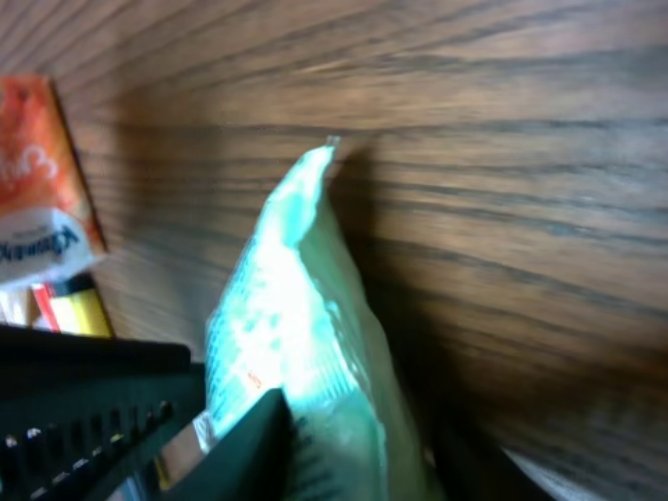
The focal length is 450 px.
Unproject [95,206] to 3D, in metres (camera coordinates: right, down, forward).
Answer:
(-0.097, -0.018, 0.191)

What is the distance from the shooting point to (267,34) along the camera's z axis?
10.1 cm

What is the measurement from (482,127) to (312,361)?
50mm

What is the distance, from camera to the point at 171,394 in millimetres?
142

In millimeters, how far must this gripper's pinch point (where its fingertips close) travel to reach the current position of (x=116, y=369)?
75

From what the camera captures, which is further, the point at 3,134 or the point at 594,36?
the point at 3,134

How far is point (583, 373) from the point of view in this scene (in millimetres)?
75

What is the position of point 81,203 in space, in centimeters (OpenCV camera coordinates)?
(-10.1, -1.9, 18.8)

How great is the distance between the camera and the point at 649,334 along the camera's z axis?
2.62 inches

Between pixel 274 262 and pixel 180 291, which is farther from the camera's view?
pixel 180 291

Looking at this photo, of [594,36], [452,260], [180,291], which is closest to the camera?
[594,36]

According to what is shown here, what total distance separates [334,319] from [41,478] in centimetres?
10.4

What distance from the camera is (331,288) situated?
83mm

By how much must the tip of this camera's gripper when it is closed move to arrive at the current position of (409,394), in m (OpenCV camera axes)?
(0.011, -0.001, 0.009)

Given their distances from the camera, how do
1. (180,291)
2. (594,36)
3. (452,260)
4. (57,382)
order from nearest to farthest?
(594,36) → (452,260) → (57,382) → (180,291)

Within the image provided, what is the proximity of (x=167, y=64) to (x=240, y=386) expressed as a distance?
0.296 ft

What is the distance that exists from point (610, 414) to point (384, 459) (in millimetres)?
40

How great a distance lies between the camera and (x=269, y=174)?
0.114 m

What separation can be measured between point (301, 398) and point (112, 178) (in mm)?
129

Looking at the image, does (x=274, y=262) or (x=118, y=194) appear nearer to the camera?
(x=274, y=262)

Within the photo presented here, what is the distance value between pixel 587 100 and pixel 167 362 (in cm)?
13.3

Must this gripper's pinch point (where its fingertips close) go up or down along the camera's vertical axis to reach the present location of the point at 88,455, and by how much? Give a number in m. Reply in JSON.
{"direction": "down", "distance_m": 0.024}

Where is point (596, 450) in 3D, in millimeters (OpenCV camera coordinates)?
(47, 36, 78)

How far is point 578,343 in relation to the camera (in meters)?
0.074

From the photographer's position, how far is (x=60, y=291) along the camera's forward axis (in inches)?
8.42

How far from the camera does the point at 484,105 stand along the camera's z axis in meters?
0.074

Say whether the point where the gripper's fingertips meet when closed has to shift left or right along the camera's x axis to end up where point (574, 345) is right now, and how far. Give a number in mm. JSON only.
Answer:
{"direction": "right", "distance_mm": 35}
